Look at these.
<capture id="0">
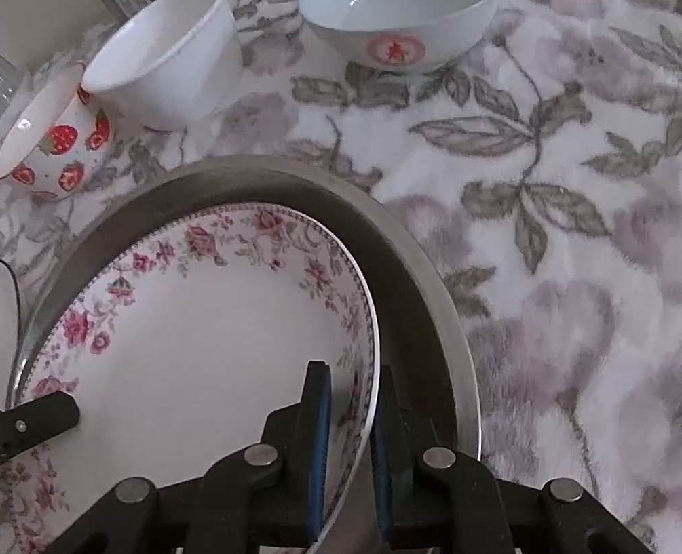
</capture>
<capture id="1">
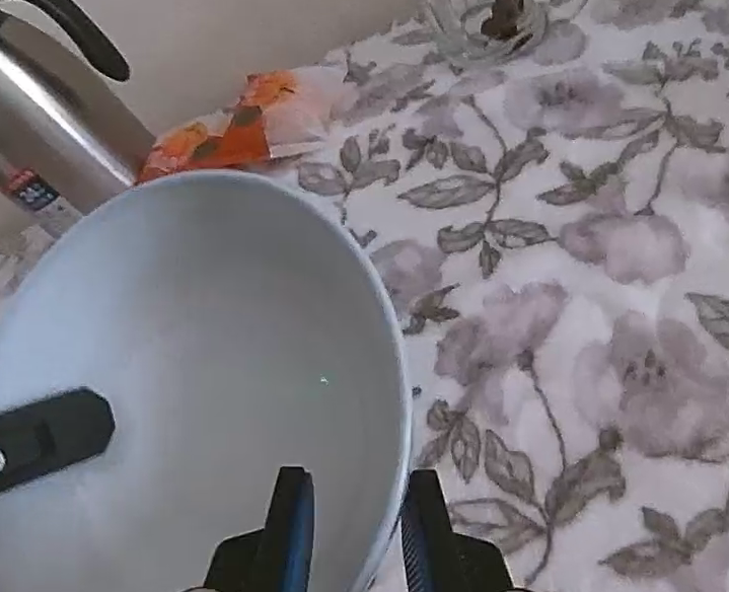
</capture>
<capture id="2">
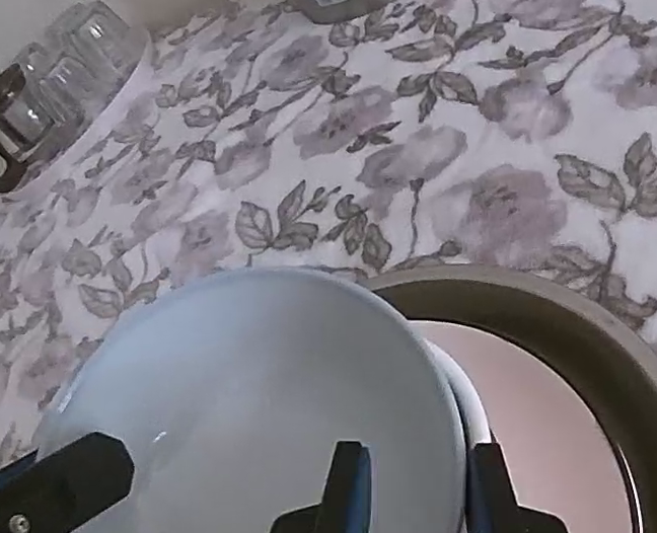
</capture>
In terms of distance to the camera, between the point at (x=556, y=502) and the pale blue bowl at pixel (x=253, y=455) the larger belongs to the point at (x=556, y=502).
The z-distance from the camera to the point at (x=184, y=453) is 0.164 m.
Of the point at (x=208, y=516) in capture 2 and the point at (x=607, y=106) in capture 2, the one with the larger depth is the point at (x=607, y=106) in capture 2.
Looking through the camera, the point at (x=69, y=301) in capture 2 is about 0.483 m away.
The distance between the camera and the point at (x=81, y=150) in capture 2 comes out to 0.663 m.
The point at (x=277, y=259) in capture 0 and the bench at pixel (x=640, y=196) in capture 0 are 0.164 m apart.
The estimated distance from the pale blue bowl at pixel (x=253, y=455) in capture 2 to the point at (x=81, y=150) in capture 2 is 0.598 m.
